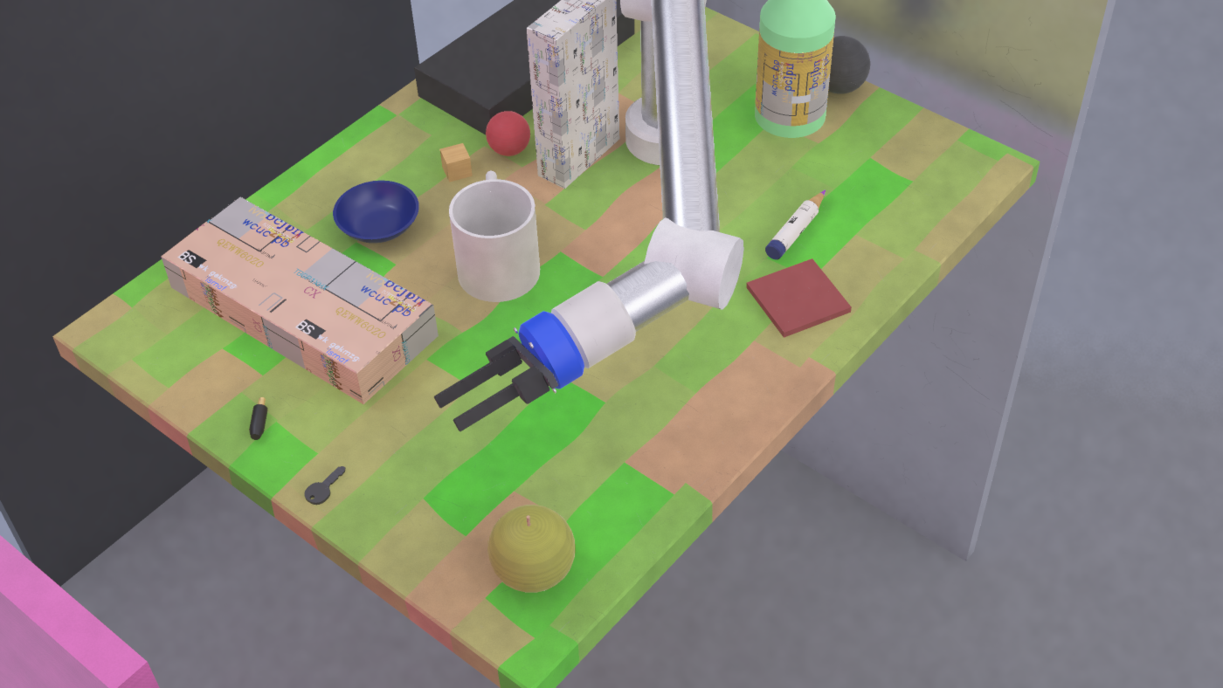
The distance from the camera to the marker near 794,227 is 143 centimetres.
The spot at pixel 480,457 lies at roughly 128 centimetres from the camera.
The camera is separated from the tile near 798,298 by 138 centimetres.
